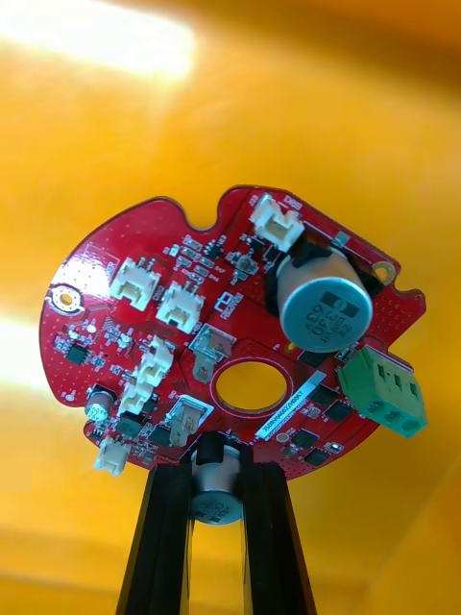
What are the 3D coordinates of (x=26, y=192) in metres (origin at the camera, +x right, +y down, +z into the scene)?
(-0.059, -0.032, 0.114)

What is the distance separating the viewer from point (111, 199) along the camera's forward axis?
0.115 m

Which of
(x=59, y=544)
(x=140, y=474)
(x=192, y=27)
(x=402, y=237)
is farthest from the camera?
(x=59, y=544)

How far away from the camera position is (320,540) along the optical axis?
180mm

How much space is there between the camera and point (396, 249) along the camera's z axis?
4.72 inches

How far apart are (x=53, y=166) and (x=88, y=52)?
3.2 centimetres

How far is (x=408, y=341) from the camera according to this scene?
134mm

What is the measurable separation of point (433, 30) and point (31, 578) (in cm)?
27.6

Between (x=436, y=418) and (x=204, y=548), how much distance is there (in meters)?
0.124

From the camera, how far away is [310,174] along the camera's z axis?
11.1cm

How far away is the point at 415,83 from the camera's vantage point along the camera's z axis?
3.99 inches

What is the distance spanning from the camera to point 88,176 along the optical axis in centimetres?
11.2

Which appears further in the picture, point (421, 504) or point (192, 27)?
point (421, 504)

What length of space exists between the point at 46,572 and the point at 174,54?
236mm

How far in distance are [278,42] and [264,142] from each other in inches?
0.97

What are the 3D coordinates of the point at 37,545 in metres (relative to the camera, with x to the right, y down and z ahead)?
(-0.090, 0.121, 0.183)

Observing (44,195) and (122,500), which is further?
(122,500)

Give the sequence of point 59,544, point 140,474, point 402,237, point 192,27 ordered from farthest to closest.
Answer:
1. point 59,544
2. point 140,474
3. point 402,237
4. point 192,27

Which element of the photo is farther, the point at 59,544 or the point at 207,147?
the point at 59,544

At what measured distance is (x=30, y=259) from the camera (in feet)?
0.403

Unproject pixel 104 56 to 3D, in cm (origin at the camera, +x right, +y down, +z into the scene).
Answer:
(-3.1, -6.5, 10.0)

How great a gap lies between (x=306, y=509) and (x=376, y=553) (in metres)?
0.049

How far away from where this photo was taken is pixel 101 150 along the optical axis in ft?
0.358
